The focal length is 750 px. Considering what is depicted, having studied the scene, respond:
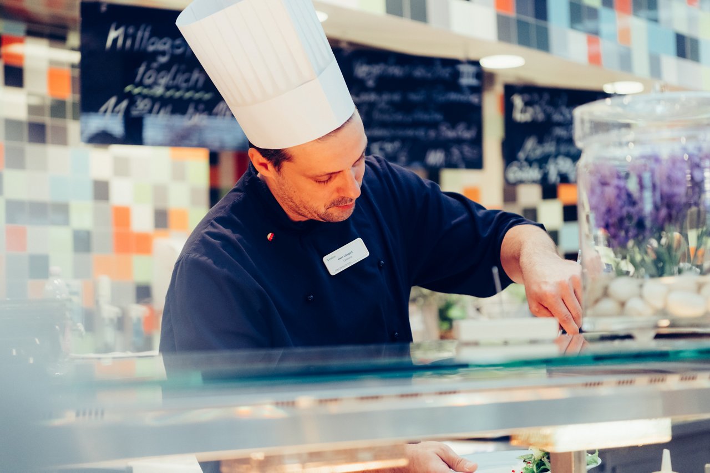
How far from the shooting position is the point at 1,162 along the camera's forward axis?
3.14 m

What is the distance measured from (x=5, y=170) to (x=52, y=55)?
556 millimetres

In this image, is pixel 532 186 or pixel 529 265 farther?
pixel 532 186

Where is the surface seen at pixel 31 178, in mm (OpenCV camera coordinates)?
(-1393, -250, 3211)

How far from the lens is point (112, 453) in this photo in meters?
0.51

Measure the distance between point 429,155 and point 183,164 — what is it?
4.15ft

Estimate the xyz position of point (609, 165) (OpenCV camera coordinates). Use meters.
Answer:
(0.26, -0.07, 0.76)

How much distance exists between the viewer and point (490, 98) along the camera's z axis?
14.2 ft

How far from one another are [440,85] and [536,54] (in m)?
0.56

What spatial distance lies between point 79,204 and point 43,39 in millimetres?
736

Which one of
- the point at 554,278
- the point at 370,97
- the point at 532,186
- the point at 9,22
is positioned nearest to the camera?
the point at 554,278

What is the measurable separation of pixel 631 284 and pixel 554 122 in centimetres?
382

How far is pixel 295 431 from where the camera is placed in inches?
21.3

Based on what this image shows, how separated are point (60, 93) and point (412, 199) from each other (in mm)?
2188

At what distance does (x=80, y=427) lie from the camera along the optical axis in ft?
1.65

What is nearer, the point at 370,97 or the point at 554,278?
the point at 554,278

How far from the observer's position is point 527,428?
607 mm

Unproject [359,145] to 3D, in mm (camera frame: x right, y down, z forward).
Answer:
(9, -170, 1396)

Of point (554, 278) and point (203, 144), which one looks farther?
point (203, 144)

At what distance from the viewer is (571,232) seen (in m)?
4.59

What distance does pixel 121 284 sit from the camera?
11.1 feet

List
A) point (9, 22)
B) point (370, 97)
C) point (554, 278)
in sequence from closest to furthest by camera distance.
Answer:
point (554, 278) < point (9, 22) < point (370, 97)

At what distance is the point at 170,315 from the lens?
133cm
